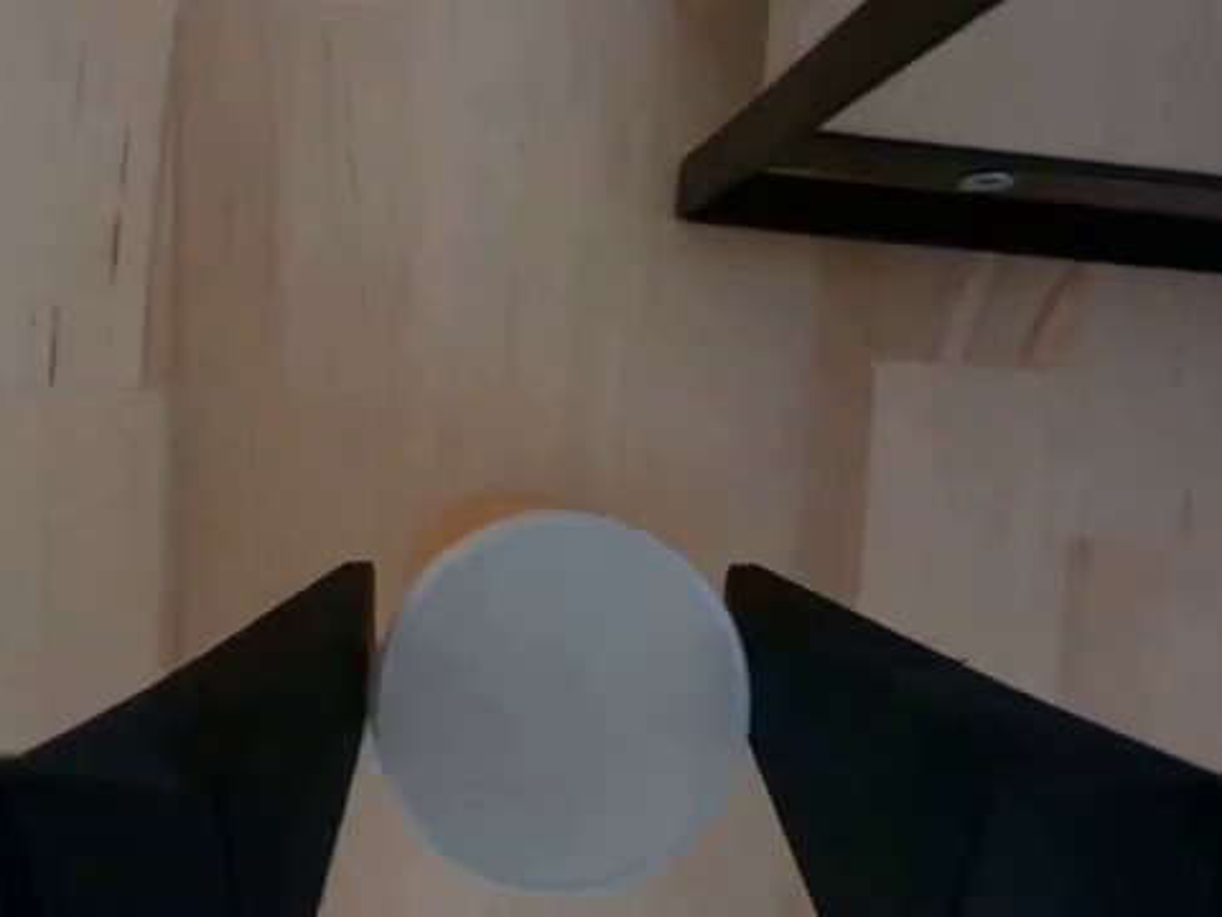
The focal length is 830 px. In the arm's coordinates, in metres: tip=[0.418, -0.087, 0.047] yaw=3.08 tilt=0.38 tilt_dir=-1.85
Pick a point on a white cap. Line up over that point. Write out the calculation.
White cap: at (558, 701)
Where the gripper would land: (565, 609)
Error right in the picture ≈ -0.003 m
Error up in the picture ≈ -0.008 m
Picture right, in the arm's axes = (cos(yaw), sin(yaw)) = (cos(3.08), sin(3.08)) = (-0.998, 0.062)
Picture up, in the arm's axes = (-sin(yaw), cos(yaw)) = (-0.062, -0.998)
Move = error right × picture right + error up × picture up = -0.003 × (-0.998, 0.062) + (-0.008) × (-0.062, -0.998) = (0.003, 0.008) m
Target = tip + move = (0.418, -0.087) + (0.003, 0.008) = (0.421, -0.079) m
Length of the move = √(0.003² + 0.008²) = 0.009 m
Lined up already (within 0.02 m)? 0.009 < 0.02, so yes
